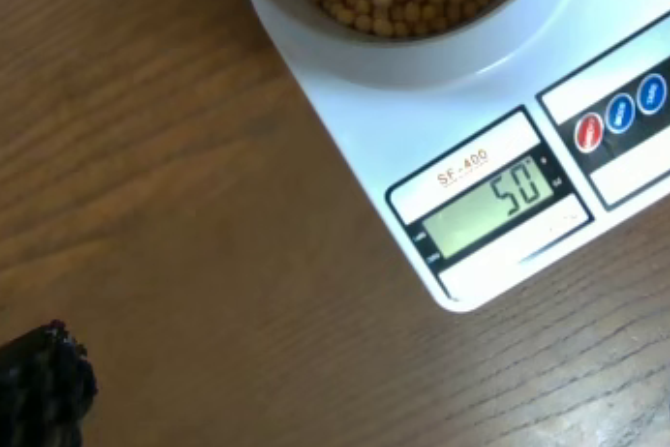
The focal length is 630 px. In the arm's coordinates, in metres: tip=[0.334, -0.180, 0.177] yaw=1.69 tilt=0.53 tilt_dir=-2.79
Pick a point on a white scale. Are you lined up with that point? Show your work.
White scale: at (643, 188)
Where the gripper would land: (437, 257)
Error right in the image ≈ 0.082 m
Error up in the image ≈ 0.028 m
Image right, in the arm's axes = (cos(yaw), sin(yaw)) = (cos(1.69), sin(1.69)) = (-0.119, 0.993)
Image up, in the arm's axes = (-sin(yaw), cos(yaw)) = (-0.993, -0.119)
Move = error right · image right + error up · image up = 0.082 · (-0.119, 0.993) + 0.028 · (-0.993, -0.119) = (-0.038, 0.078) m
Goal = tip + move = (0.334, -0.180) + (-0.038, 0.078) = (0.296, -0.102) m
Distance to move = √((-0.038)² + 0.078²) = 0.087 m
Lined up (within 0.02 m)? 0.087 ≥ 0.02, so no
